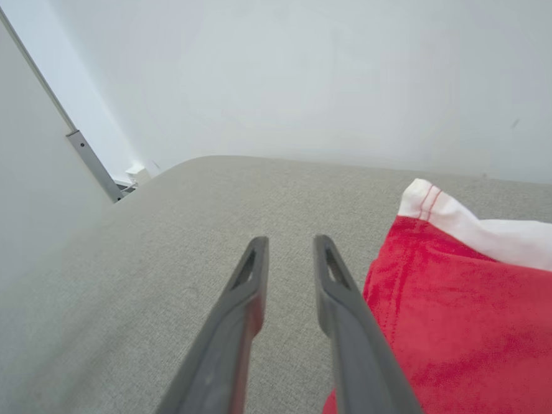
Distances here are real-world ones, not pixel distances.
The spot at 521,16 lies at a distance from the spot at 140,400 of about 56.8 centimeters.
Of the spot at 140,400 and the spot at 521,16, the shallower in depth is the spot at 140,400.
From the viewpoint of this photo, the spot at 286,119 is 66.4 centimeters away.
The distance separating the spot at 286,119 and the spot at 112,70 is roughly 60.4 centimeters.
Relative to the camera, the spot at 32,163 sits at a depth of 89.1 centimeters.
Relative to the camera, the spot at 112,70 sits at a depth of 94.2 centimeters.
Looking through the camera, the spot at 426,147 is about 51.4 centimeters away.
